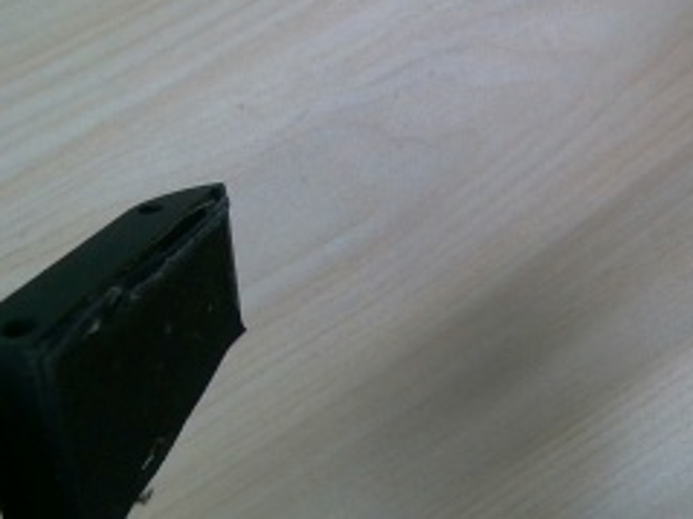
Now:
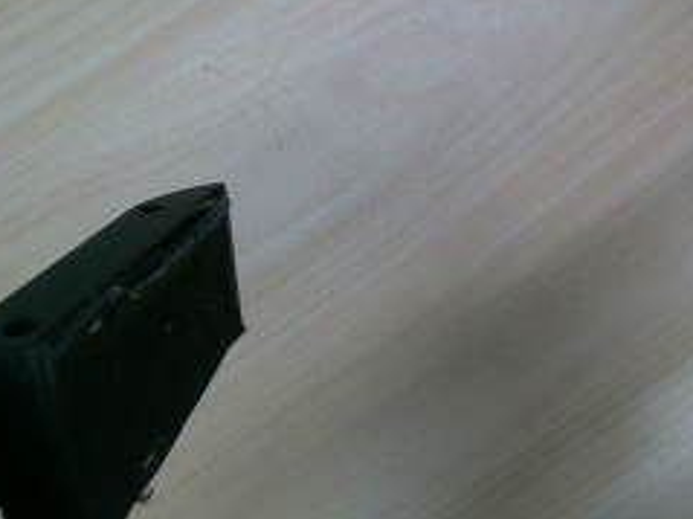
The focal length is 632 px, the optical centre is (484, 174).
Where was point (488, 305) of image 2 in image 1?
[490, 333]
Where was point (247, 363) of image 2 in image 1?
[265, 380]
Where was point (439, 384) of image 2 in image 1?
[442, 404]
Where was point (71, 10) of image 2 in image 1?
[118, 48]
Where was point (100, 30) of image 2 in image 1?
[144, 68]
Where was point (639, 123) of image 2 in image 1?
[630, 172]
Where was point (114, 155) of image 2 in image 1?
[150, 181]
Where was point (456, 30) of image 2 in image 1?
[470, 83]
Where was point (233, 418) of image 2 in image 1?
[248, 432]
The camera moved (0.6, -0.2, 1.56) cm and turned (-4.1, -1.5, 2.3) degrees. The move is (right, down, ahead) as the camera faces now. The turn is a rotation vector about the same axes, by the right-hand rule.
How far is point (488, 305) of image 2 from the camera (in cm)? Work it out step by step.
Same point in image 1: (490, 333)
Lens distortion: small
With the camera's turn undone = (490, 333) rotated by (4.1, 1.5, -2.3) degrees = (512, 285)
Shift in x = 512 − 488 = 24 px
Pixels from centre = 512 − 484 = 28 px
Depth = (focal length × move right − pixels from centre × move ahead) / shift = (632 × 0.6 − 28 × 1.56) / 24 = (379.2 − 43.68) / 24 = 335.52 / 24 = 14.0 cm
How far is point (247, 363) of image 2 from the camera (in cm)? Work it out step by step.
Same point in image 1: (265, 380)
Lens distortion: small
With the camera's turn undone = (265, 380) rotated by (4.1, 1.5, -2.3) degrees = (295, 338)
Shift in x = 295 − 247 = 48 px
Pixels from centre = 295 − 484 = -189 px
Depth = (focal length × move right − pixels from centre × move ahead) / shift = (632 × 0.6 − (-189) × 1.56) / 48 = (379.2 − (-294.84)) / 48 = 674.04 / 48 = 14.0 cm
